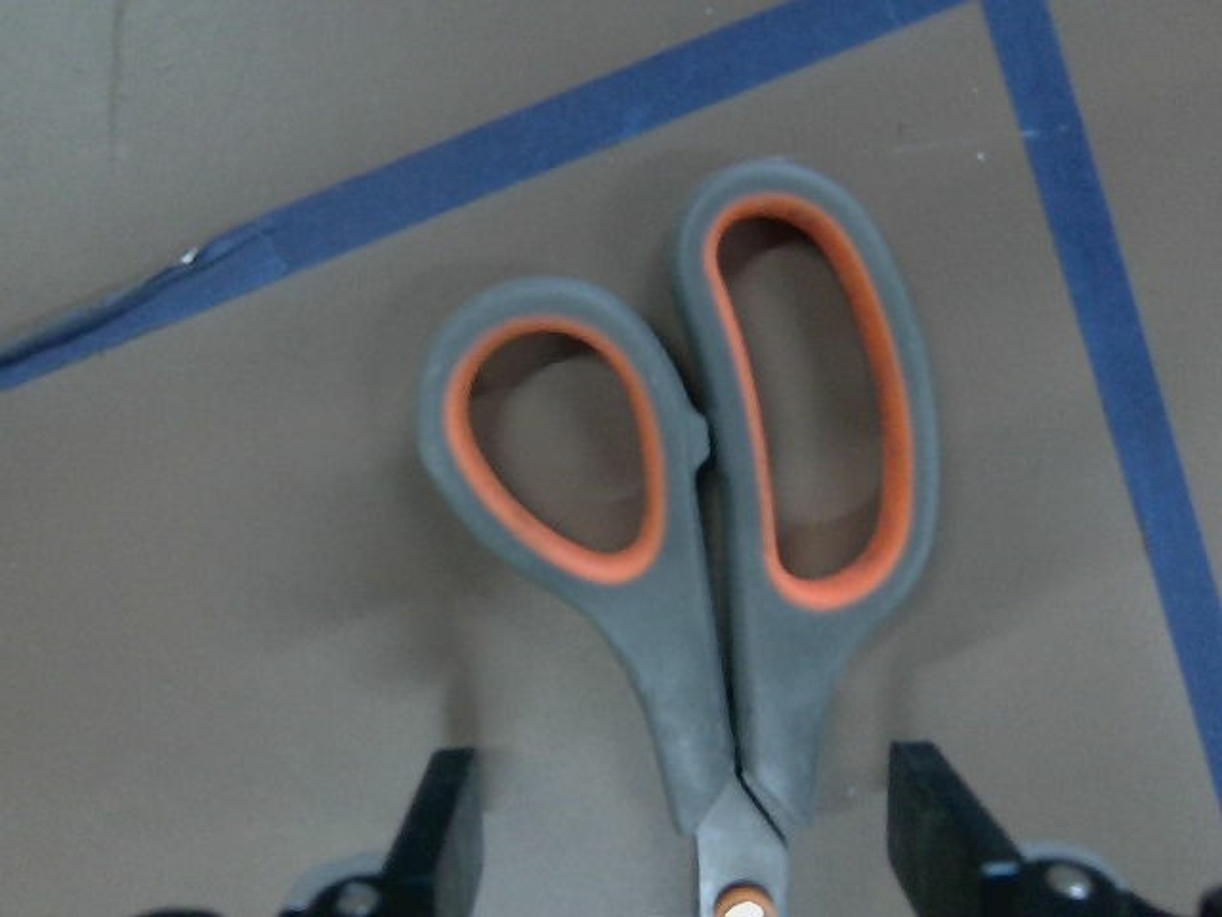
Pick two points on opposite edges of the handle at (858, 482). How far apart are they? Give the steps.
Actual span ≈ 3.4 cm
Endpoints: (729, 500), (937, 472)
Span in the image = √((937 - 729)² + (500 - 472)²) = 210 px
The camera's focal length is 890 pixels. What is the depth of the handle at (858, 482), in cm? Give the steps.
Distance from the camera = focal length · actual span / span in the image = 890 · 3.4 / 210 = 14.4 cm
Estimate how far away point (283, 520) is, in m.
0.144
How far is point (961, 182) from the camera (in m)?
0.141
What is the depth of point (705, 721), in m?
0.141
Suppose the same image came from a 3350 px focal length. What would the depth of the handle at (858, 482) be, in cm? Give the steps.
Distance from the camera = focal length · actual span / span in the image = 3350 · 3.4 / 210 = 54.2 cm
